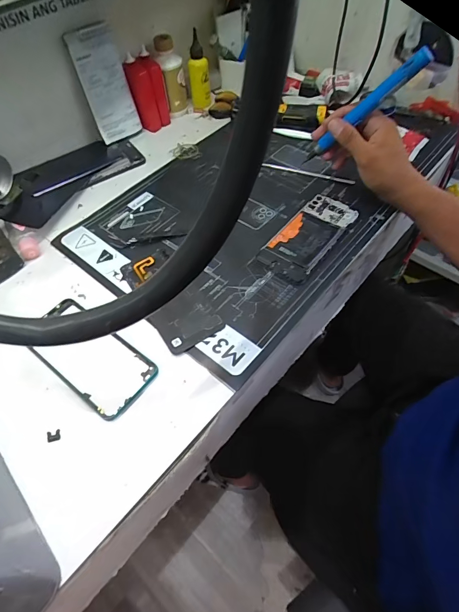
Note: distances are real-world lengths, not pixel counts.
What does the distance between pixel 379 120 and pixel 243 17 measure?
0.365 m

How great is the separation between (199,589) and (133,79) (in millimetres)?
1121

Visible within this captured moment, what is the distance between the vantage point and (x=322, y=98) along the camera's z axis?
0.686m

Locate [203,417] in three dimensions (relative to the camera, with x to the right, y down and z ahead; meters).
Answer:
(-0.026, 0.112, 0.369)

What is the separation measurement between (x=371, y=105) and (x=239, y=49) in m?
0.395

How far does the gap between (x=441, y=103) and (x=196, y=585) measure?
1164 mm

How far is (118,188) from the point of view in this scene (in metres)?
0.571

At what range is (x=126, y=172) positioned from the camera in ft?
1.940

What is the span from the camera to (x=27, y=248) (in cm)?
48.0

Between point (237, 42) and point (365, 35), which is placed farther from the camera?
point (237, 42)

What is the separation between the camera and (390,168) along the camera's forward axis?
0.471m

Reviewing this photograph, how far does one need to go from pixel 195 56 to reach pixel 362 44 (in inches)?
11.12

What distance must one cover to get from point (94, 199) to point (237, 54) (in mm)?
426

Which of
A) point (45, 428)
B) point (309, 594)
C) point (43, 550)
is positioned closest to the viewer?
point (43, 550)

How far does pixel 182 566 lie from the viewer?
938 millimetres

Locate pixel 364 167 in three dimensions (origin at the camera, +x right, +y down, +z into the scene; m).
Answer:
(0.171, -0.176, 0.468)

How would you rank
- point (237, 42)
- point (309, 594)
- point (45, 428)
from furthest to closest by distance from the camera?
point (237, 42)
point (309, 594)
point (45, 428)

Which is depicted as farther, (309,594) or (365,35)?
(365,35)

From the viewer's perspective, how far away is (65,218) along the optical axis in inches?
20.99

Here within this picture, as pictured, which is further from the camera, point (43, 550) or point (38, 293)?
point (38, 293)

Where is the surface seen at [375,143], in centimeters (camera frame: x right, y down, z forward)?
(18.4, -20.4, 46.4)

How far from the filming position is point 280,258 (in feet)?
1.519

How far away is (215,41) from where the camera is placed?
0.642 m
